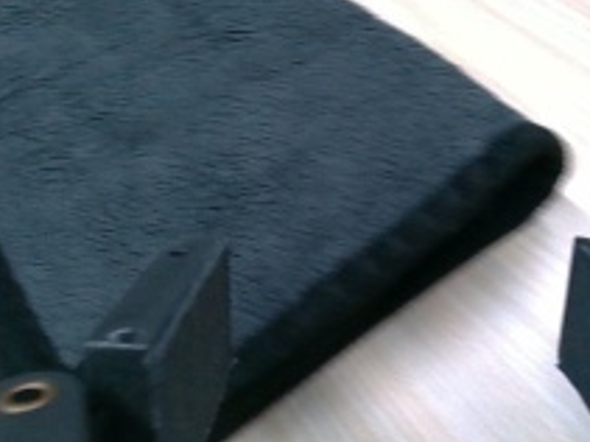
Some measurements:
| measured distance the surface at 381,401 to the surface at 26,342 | 8.5 cm. |
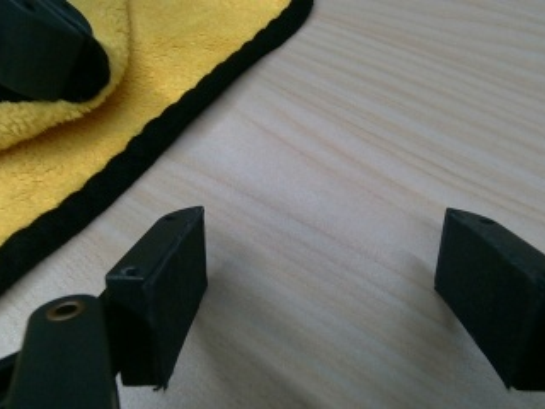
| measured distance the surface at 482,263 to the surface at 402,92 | 9.2 cm. |
